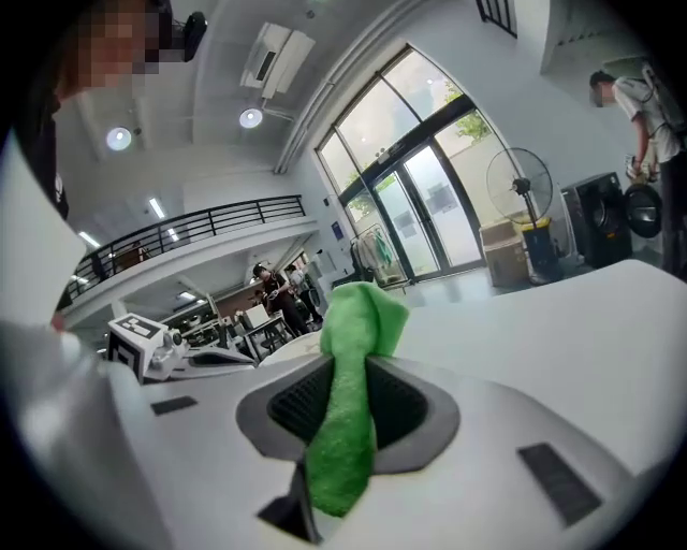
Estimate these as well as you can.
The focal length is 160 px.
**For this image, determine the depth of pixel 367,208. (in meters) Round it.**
3.7

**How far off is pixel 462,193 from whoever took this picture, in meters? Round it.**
2.2

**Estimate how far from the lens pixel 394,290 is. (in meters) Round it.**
3.7

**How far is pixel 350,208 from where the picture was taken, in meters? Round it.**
4.0

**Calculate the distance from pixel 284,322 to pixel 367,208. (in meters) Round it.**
3.0

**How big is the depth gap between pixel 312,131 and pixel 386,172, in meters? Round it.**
0.5

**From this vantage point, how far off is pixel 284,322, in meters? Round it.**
2.3

